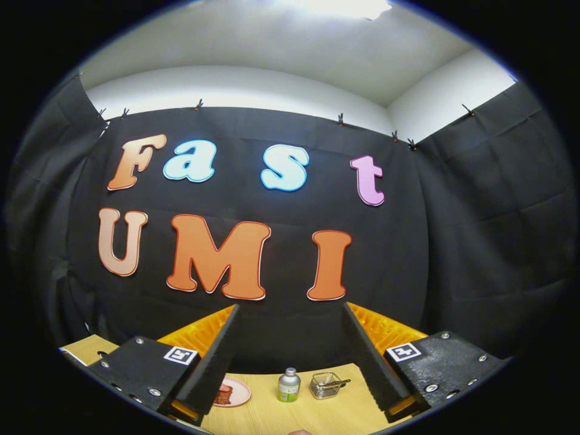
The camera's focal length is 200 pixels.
Pixel (306,360) — depth? about 0.538 meters
pixel (446,180) vs pixel (339,244), which is further away pixel (446,180)
What distance separates pixel (242,129) from the camera? about 0.800 meters
Give me the depth of pixel (185,321). about 0.533 meters
the camera and pixel (260,367) less than 1 meter apart? (yes/no) yes
